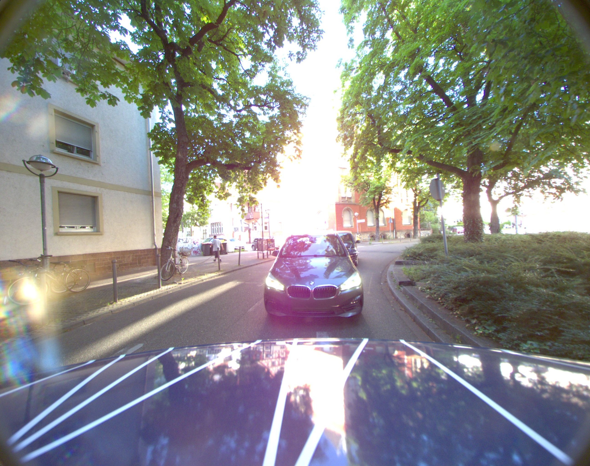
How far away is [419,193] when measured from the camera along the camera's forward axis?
87.4 ft

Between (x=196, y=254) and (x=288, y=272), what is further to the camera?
(x=196, y=254)

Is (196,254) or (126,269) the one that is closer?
(126,269)

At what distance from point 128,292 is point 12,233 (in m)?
4.25

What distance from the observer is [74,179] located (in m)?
8.10

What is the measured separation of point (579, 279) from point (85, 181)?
13.9 metres

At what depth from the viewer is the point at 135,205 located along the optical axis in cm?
1026

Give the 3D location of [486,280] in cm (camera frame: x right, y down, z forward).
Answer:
(276, 66, 301)

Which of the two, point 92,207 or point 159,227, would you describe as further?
point 159,227

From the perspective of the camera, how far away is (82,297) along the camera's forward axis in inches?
238

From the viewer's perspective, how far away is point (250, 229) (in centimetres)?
4374

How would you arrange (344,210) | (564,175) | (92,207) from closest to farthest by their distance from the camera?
1. (92,207)
2. (564,175)
3. (344,210)

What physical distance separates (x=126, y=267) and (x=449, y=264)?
496 inches

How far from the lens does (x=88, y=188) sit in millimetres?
8529

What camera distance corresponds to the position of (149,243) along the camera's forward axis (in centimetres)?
1083

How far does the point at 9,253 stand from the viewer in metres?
6.53

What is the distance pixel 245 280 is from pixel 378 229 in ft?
72.9

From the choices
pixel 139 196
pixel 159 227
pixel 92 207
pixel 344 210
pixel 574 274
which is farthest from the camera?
pixel 344 210

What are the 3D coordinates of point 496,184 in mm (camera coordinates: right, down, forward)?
(14871, -3793, 15364)

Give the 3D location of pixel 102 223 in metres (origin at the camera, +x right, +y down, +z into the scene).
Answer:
(-8.37, -0.50, 8.97)

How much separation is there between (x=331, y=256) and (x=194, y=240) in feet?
51.6

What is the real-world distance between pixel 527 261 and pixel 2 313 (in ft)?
36.5

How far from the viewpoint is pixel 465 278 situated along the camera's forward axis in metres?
3.19
